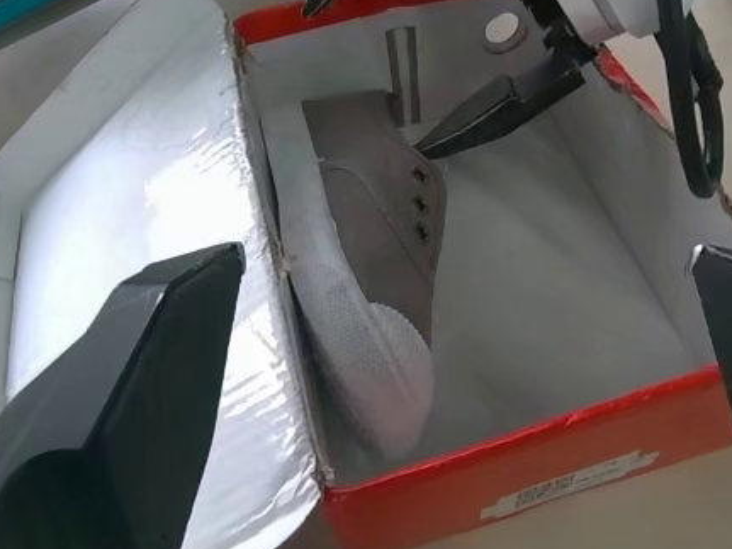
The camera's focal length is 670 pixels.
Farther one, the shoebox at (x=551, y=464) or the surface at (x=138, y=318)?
I think the shoebox at (x=551, y=464).
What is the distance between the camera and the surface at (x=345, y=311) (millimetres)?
It's 195 mm away.
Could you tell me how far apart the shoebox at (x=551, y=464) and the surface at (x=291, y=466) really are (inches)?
About 2.9 in, straight-line.
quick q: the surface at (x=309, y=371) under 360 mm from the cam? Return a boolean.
true
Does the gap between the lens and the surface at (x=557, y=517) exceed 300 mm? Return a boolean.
false
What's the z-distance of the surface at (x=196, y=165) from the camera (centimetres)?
Roughly 22.7 cm.
